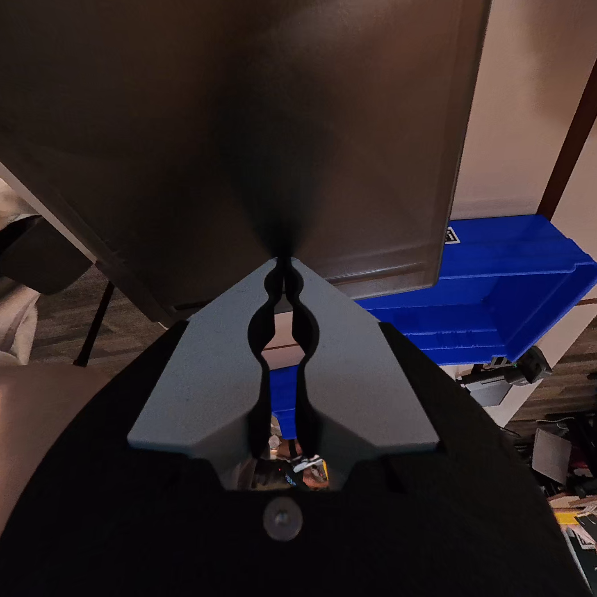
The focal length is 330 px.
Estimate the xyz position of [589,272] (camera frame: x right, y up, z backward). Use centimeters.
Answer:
(30.8, 2.9, -36.9)

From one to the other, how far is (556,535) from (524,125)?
38.6cm

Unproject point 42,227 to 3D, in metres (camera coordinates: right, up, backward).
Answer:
(-0.352, 0.097, -0.428)

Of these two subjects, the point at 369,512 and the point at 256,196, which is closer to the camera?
the point at 369,512

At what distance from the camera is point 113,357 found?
220.8 cm

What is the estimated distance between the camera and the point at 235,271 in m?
0.159

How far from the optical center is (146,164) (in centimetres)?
11.2

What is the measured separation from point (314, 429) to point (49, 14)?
120mm

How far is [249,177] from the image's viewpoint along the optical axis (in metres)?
0.120

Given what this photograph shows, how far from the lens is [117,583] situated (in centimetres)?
4.3

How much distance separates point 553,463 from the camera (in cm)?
343.8

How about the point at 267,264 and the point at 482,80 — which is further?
the point at 482,80

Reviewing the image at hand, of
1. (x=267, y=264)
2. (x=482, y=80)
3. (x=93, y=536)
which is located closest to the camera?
(x=93, y=536)

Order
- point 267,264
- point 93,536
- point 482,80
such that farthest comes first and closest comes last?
point 482,80 → point 267,264 → point 93,536

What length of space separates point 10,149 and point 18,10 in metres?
0.045

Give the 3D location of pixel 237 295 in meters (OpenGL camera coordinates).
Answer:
(-0.020, 0.001, -0.104)

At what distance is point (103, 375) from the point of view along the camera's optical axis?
316mm

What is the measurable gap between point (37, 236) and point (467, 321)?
657 millimetres

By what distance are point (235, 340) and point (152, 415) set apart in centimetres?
2.7

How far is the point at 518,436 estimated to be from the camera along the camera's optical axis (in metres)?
3.899

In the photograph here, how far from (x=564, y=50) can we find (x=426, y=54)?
295 mm

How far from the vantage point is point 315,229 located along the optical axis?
14.2cm

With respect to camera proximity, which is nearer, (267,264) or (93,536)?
(93,536)
